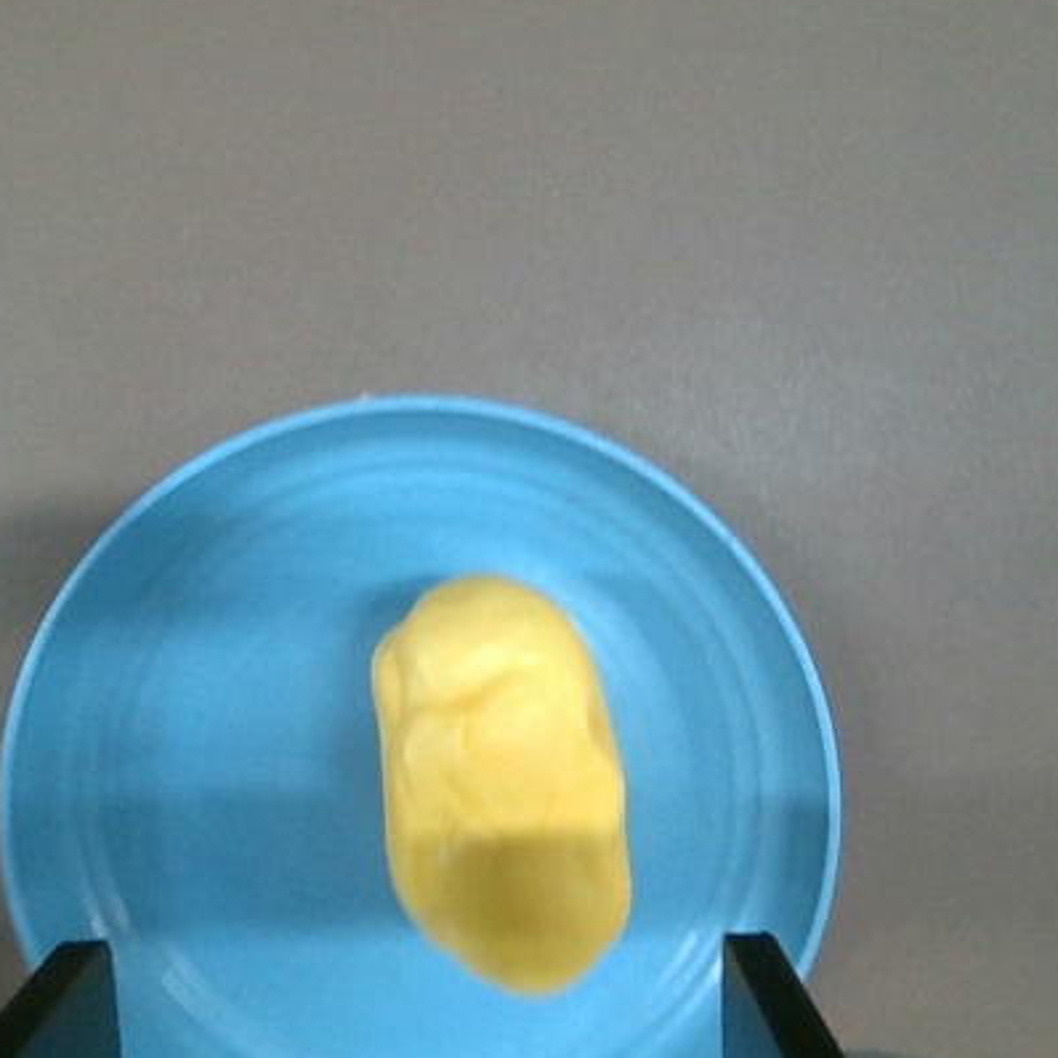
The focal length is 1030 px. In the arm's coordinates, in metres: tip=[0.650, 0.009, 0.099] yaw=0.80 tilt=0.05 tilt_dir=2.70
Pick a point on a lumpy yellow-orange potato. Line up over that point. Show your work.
Lumpy yellow-orange potato: at (503, 780)
Where the gripper would land: (436, 856)
Gap right in the image: about 0.014 m
Gap up in the image: about 0.016 m
Image right, in the arm's axes = (cos(yaw), sin(yaw)) = (cos(0.80), sin(0.80)) = (0.697, 0.717)
Image up, in the arm's axes = (-sin(yaw), cos(yaw)) = (-0.717, 0.697)
Move = gap right * image right + gap up * image up = 0.014 * (0.697, 0.717) + 0.016 * (-0.717, 0.697) = (-0.002, 0.021) m
Goal = tip + move = (0.650, 0.009) + (-0.002, 0.021) = (0.648, 0.030) m
Distance to move = sqrt((-0.002)^2 + 0.021^2) = 0.021 m
Lined up before moving (within 0.02 m)? 0.021 >= 0.02, so no
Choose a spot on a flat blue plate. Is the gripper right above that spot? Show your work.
Flat blue plate: at (190, 740)
Where the gripper would land: (436, 856)
Gap right in the image: about -0.063 m
Gap up in the image: about 0.015 m
Image right, in the arm's axes = (cos(yaw), sin(yaw)) = (cos(0.80), sin(0.80)) = (0.697, 0.717)
Image up, in the arm's axes = (-sin(yaw), cos(yaw)) = (-0.717, 0.697)
Move = gap right * image right + gap up * image up = -0.063 * (0.697, 0.717) + 0.015 * (-0.717, 0.697) = (-0.055, -0.035) m
Goal = tip + move = (0.650, 0.009) + (-0.055, -0.035) = (0.595, -0.026) m
Distance to move = sqrt((-0.055)^2 + (-0.035)^2) = 0.065 m
Lined up (within 0.02 m)? 0.065 >= 0.02, so no
